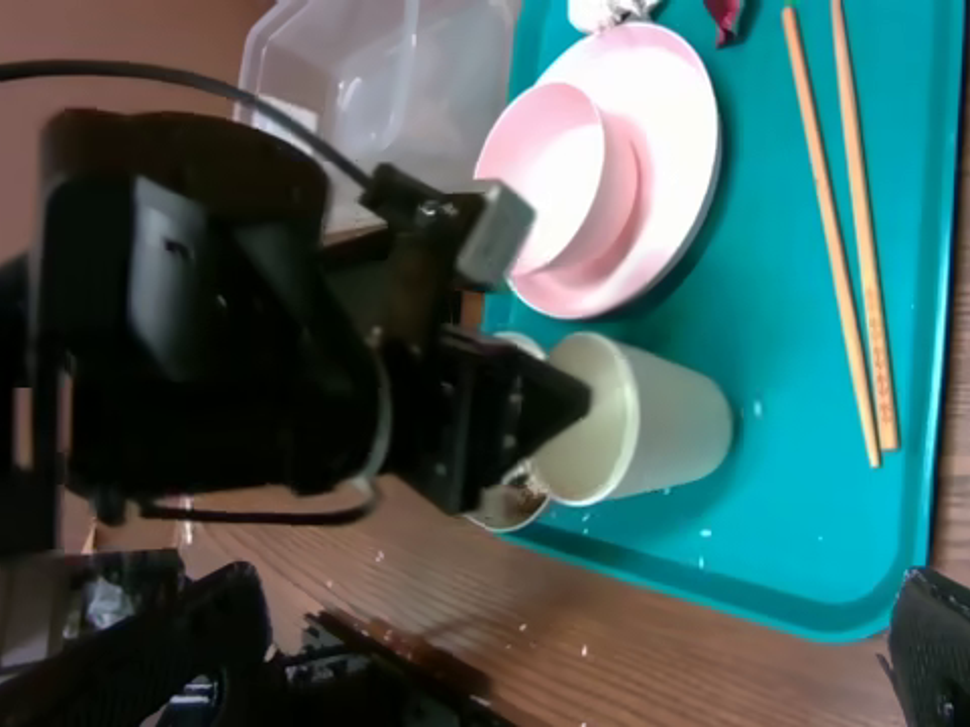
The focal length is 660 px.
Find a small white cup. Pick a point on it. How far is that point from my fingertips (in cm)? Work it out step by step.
Where the fingertips would meet: pixel (574, 601), depth ≈ 9.5 cm
Small white cup: pixel (647, 445), depth ≈ 28.6 cm
Ahead = object depth − fingertip depth = 28.6 − 9.5 = 19.1 cm
Right of the fingertips ≈ 3.1 cm
Down from the fingertips ≈ 0.2 cm
Total distance = √(ahead² + right² + down²) = √(19.1² + 3.1² + 0.2²) = 19.4 cm
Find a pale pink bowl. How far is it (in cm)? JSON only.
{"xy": [556, 152], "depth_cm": 41.5}
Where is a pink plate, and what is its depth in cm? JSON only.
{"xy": [637, 69], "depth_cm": 39.2}
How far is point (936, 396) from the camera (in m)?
0.27
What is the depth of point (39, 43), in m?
0.77
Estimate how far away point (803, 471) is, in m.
0.31
